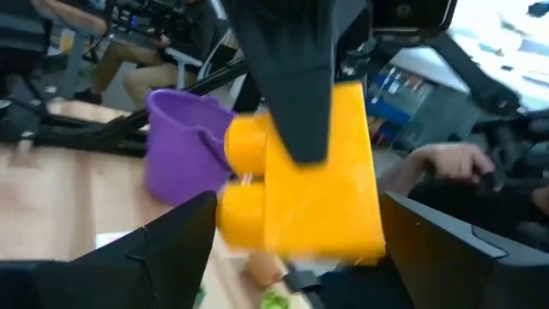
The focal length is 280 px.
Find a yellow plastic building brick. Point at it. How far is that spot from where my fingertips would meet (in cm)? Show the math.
Where the fingertips would meet: pixel (302, 205), depth ≈ 11.0 cm
Yellow plastic building brick: pixel (304, 214), depth ≈ 9.6 cm
Ahead = object depth - fingertip depth = 9.6 - 11.0 = -1.4 cm
Right of the fingertips ≈ -0.1 cm
Down from the fingertips ≈ 0.1 cm
Distance = √(ahead² + right² + down²) = √((-1.4)² + (-0.1)² + 0.1²) = 1.4 cm
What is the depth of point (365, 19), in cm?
16.9
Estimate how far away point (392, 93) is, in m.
5.039
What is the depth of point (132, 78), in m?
1.862
